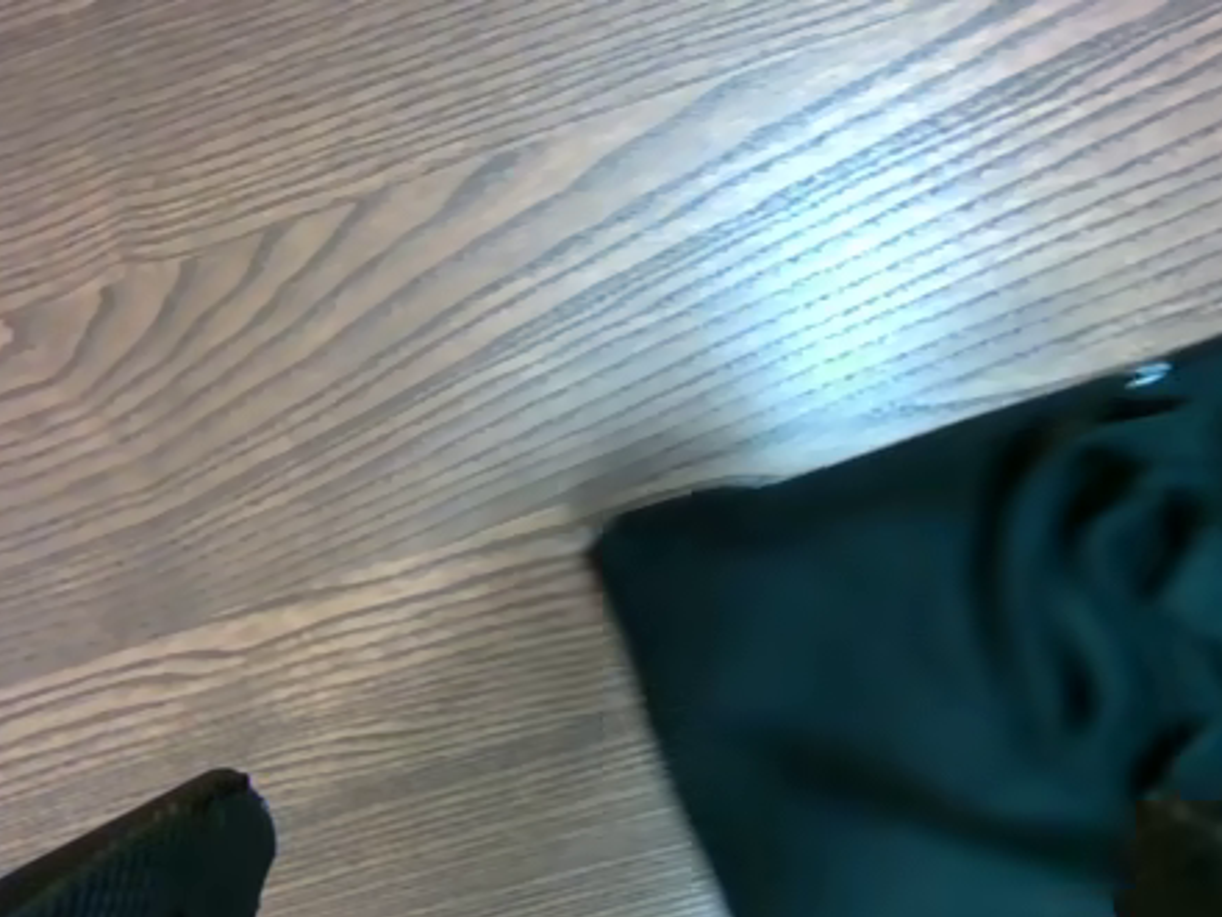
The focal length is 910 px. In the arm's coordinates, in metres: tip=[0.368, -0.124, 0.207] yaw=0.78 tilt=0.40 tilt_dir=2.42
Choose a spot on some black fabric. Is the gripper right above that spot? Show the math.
Black fabric: at (1201, 582)
Spot straight below the gripper: (709, 569)
Error right in the image ≈ 0.161 m
Error up in the image ≈ -0.001 m
Image right, in the arm's axes = (cos(yaw), sin(yaw)) = (cos(0.78), sin(0.78)) = (0.711, 0.703)
Image up, in the arm's axes = (-sin(yaw), cos(yaw)) = (-0.703, 0.711)
Move = error right * image right + error up * image up = 0.161 * (0.711, 0.703) + (-0.001) * (-0.703, 0.711) = (0.115, 0.112) m
New position = tip + move = (0.368, -0.124) + (0.115, 0.112) = (0.483, -0.012) m
Length of the move = sqrt(0.115^2 + 0.112^2) = 0.161 m
Lined up (within 0.02 m)? 0.161 >= 0.02, so no
